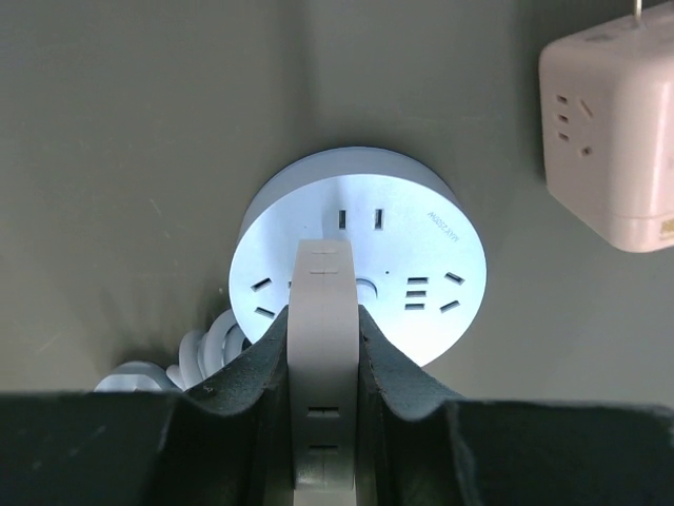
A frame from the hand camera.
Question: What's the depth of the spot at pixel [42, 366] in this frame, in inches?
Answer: 8.3

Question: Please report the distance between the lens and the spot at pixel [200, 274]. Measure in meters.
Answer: 0.184

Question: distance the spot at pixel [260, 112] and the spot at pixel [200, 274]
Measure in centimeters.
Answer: 7.7

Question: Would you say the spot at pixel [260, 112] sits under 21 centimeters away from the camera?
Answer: yes

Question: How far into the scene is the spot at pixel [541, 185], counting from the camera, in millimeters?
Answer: 168

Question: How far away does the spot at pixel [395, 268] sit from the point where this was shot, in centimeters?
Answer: 16.0

